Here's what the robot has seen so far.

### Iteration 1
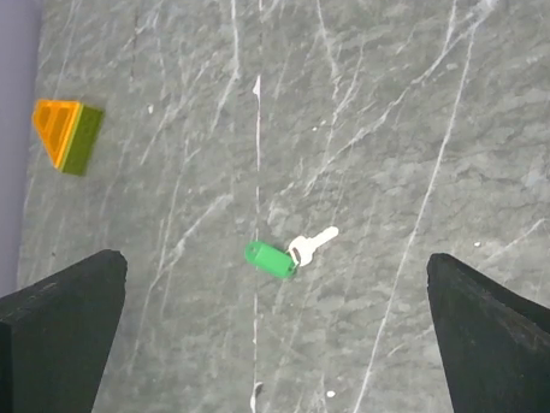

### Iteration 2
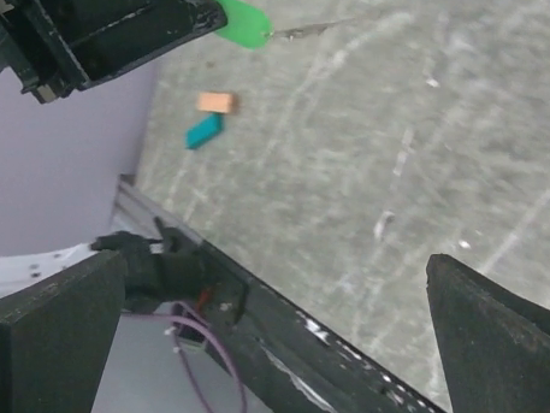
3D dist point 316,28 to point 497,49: 9 inches.
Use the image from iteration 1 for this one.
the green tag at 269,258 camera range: 19 inches.
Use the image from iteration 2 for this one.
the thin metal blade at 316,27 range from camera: 22 inches.
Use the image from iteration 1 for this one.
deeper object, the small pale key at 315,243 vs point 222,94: Point 222,94.
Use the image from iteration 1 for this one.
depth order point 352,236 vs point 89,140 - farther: Point 89,140.
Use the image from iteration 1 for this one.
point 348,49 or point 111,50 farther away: Point 111,50.
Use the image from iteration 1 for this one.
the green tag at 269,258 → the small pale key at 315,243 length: 2 inches.
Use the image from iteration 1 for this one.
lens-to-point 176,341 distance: 22 inches.
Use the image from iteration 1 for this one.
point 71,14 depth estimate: 32 inches.
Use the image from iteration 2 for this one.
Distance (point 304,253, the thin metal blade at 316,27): 10 inches.
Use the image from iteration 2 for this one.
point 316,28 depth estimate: 22 inches.
